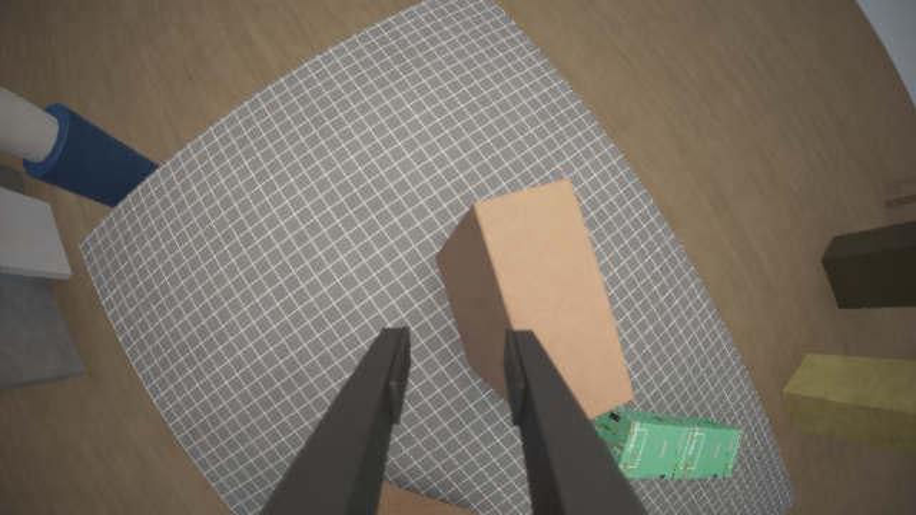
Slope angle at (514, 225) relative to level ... 0 deg
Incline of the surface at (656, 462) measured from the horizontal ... 0 deg
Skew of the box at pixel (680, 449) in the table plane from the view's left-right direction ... 14 deg
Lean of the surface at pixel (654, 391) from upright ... 90 deg
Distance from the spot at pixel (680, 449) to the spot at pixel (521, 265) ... 27 centimeters
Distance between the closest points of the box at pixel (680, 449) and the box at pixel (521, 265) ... 10 centimeters
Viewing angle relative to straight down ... 10 deg
